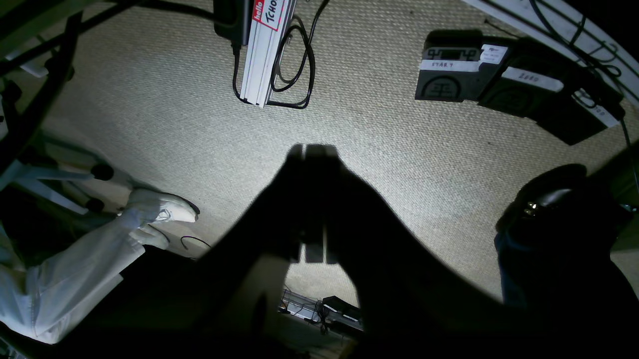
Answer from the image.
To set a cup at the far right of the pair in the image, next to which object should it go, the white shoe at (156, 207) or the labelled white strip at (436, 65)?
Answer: The labelled white strip
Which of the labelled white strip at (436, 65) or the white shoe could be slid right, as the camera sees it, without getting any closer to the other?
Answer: The labelled white strip
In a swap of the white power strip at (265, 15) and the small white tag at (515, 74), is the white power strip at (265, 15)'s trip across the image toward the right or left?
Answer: Right
